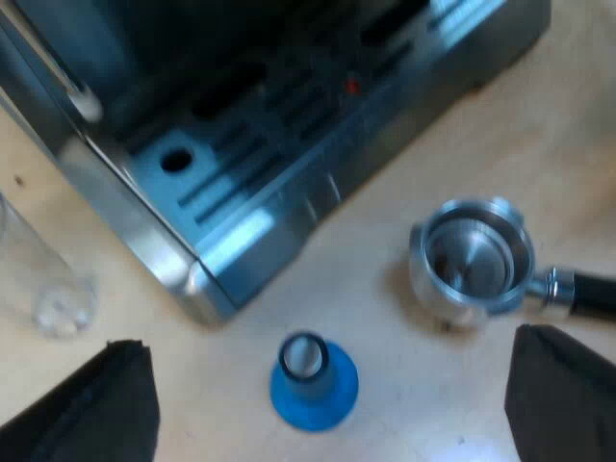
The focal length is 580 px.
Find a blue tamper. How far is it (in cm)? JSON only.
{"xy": [315, 382], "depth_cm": 27.5}
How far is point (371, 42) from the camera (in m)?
0.373
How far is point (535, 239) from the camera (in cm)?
36.9
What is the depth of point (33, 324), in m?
0.346
